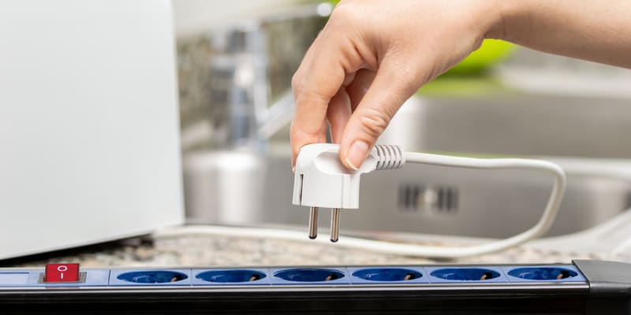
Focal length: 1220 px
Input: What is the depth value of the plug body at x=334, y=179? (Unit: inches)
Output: 25.8 inches.
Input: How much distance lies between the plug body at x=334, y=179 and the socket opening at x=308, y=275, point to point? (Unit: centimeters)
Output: 6.8 centimeters.
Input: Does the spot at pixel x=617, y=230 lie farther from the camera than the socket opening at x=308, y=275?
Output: Yes.
